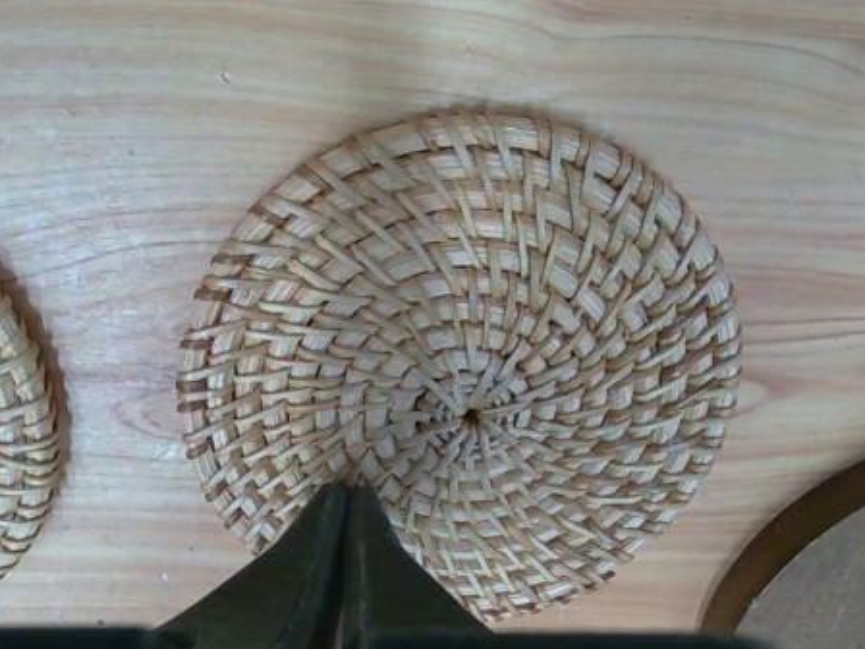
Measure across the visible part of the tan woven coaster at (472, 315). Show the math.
Actual size ≈ 10.3 cm
Opposite edges: (206, 278), (722, 430)
Apparent size = sqrt((722 - 206)^2 + (430 - 278)^2) = 538 px
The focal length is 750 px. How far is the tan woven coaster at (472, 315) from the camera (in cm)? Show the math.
Depth = focal length * actual size / apparent size = 750 * 10.3 / 538 = 14.4 cm
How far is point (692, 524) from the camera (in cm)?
16.4
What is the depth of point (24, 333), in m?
0.135
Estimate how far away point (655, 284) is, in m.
0.135
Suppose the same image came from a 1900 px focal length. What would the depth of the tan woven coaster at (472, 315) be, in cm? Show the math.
Depth = focal length * actual size / apparent size = 1900 * 10.3 / 538 = 36.4 cm
